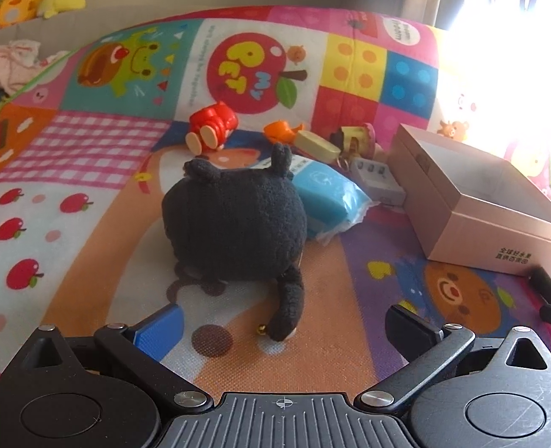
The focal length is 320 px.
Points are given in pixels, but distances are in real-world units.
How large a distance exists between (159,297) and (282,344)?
7.9 centimetres

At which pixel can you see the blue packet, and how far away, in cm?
(329, 196), 22.5 cm

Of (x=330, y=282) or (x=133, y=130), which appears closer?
(x=330, y=282)

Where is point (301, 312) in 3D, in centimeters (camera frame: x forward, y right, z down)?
(17.5, 1.5, 5.0)

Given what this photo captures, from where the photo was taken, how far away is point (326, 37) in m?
0.426

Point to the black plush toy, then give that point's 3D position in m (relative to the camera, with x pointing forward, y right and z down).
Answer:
(234, 226), at (0.169, -0.022, 0.001)

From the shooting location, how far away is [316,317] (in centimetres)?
18.9

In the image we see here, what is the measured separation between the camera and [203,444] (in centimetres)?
4.7

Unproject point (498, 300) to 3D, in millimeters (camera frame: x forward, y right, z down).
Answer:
(225, 198, 67)

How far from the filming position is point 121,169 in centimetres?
29.6

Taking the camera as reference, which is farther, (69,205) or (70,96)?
(70,96)

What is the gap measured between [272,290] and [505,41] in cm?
235.5

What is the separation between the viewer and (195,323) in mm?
171

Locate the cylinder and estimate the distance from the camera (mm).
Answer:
(547, 289), 226 mm

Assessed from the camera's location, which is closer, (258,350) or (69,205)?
(258,350)

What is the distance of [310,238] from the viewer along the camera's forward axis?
25.3cm

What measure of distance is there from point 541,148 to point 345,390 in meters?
0.691

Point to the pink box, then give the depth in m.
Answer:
[481,208], 0.222 m

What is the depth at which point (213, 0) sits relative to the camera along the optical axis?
98.8cm

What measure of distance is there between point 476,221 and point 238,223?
0.197 m

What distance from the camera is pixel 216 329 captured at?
0.170 m
